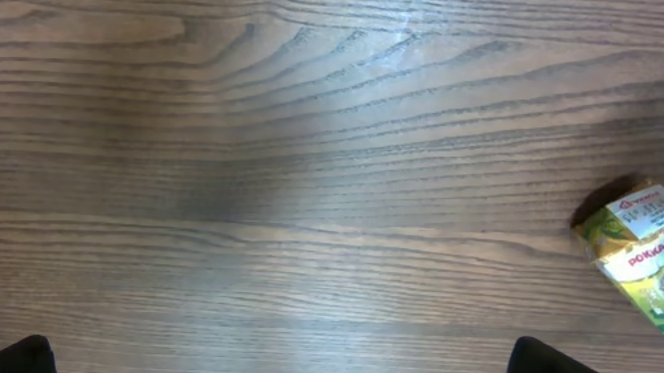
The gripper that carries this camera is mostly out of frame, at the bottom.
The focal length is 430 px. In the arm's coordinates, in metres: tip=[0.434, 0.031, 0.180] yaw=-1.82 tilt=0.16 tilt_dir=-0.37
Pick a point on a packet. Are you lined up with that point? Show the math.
Packet: pixel (634, 224)
Spot straight below the gripper: (268, 173)
Gap right in the picture ≈ 0.211 m
Gap up in the picture ≈ -0.019 m
Picture right, in the arm's axes = (cos(yaw), sin(yaw)) = (cos(-1.82), sin(-1.82)) = (-0.247, -0.969)
Picture up, in the arm's axes = (-sin(yaw), cos(yaw)) = (0.969, -0.247)
Move = gap right × picture right + gap up × picture up = 0.211 × (-0.247, -0.969) + (-0.019) × (0.969, -0.247) = (-0.071, -0.200) m
Goal = tip + move = (0.434, 0.031) + (-0.071, -0.200) = (0.363, -0.169) m
Length of the move = √((-0.071)² + (-0.200)²) = 0.212 m
Lined up (within 0.02 m)? 0.212 ≥ 0.02, so no
